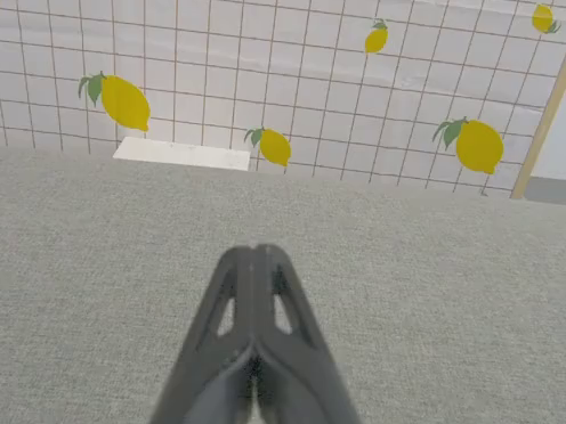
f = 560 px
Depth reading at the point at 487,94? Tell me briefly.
88.9 cm or so.

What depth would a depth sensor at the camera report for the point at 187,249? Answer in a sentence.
It's roughly 31.5 cm from the lens.

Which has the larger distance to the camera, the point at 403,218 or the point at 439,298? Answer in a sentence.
The point at 403,218 is farther.

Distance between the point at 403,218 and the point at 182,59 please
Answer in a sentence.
The distance is about 58.0 cm.

